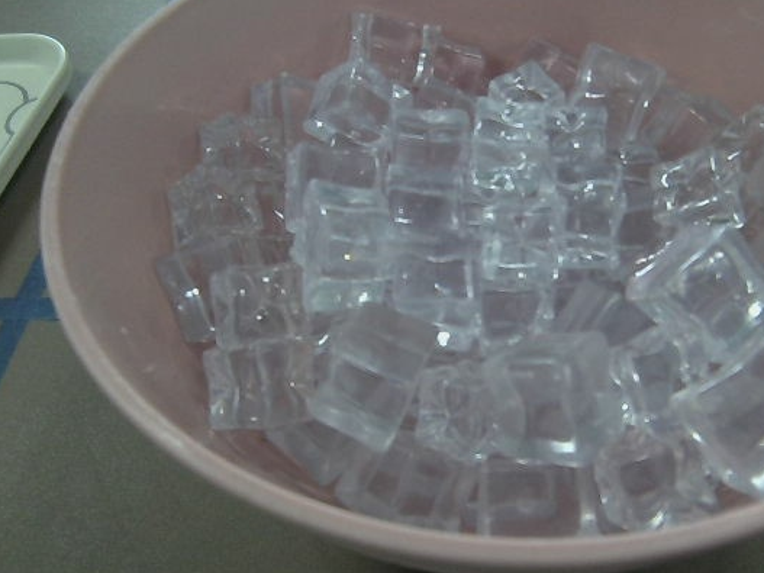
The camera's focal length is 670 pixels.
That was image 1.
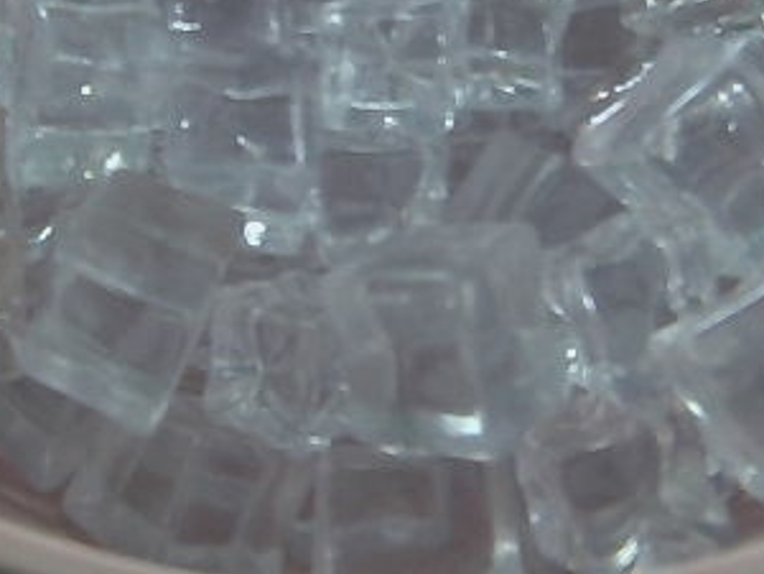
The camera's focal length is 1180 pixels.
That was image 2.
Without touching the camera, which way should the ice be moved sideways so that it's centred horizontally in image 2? right
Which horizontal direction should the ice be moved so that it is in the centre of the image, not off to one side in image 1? left
